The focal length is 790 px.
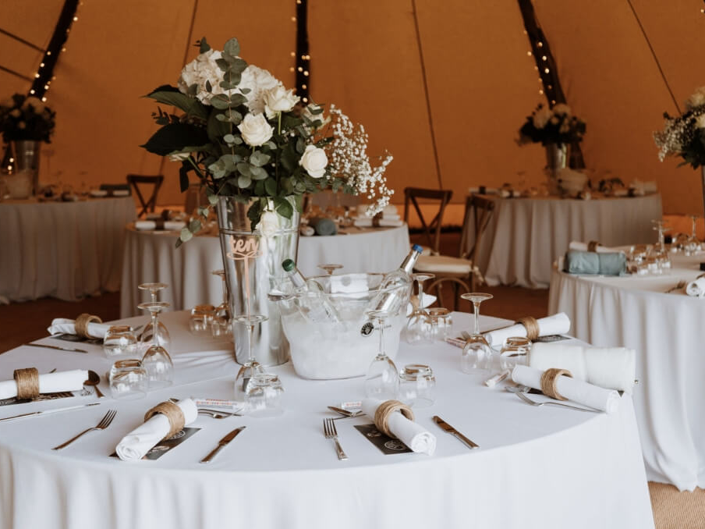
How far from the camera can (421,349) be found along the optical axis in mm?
2278

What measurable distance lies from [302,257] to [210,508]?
11.9 feet

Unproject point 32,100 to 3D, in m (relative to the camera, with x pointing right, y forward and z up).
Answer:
(-3.07, 7.70, 1.58)

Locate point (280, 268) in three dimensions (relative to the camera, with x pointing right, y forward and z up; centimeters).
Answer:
(-19, 215, -1)

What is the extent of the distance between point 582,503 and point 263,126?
109 centimetres

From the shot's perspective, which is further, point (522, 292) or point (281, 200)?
point (522, 292)

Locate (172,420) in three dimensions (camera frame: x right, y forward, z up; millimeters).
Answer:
(-363, 1614, -316)

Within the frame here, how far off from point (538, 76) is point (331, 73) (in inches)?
103

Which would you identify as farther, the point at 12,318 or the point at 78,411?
the point at 12,318

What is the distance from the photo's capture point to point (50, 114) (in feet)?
25.9

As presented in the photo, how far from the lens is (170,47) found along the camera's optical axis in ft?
31.8

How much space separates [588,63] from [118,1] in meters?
5.51

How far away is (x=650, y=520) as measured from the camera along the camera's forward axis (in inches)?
72.0

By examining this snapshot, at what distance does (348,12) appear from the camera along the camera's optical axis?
31.9 ft

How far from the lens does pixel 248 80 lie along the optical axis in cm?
193

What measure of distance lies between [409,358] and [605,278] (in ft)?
5.06

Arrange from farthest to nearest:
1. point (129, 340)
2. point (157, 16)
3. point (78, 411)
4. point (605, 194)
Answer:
point (157, 16) → point (605, 194) → point (129, 340) → point (78, 411)

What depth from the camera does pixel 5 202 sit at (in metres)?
7.25

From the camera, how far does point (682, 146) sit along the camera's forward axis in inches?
142

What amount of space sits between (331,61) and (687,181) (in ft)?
15.0

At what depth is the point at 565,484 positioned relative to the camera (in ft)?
5.30

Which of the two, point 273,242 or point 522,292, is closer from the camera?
point 273,242

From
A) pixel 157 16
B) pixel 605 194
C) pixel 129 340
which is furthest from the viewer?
pixel 157 16
